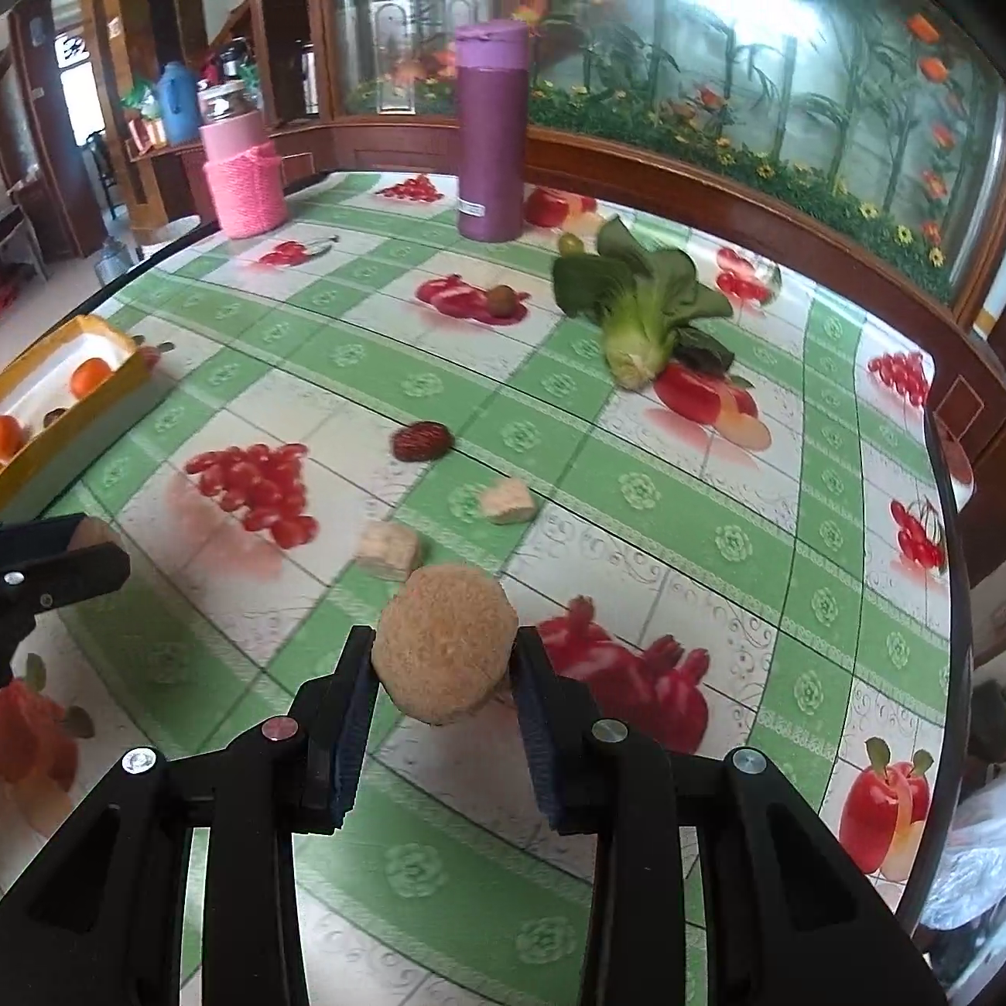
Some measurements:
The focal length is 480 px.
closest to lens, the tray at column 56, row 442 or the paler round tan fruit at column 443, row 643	The paler round tan fruit.
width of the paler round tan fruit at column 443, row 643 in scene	3.1cm.
